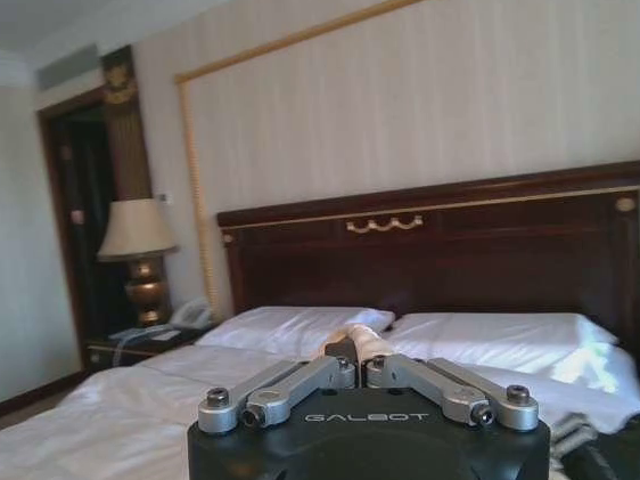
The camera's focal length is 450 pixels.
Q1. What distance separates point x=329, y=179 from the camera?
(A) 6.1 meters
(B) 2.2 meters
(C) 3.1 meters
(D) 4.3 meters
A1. (B)

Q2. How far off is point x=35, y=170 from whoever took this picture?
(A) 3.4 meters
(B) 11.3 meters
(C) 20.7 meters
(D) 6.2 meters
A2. (A)

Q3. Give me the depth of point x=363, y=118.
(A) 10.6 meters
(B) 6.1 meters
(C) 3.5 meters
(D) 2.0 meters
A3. (D)

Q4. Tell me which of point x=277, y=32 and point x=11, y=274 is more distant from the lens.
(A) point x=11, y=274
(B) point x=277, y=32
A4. (A)

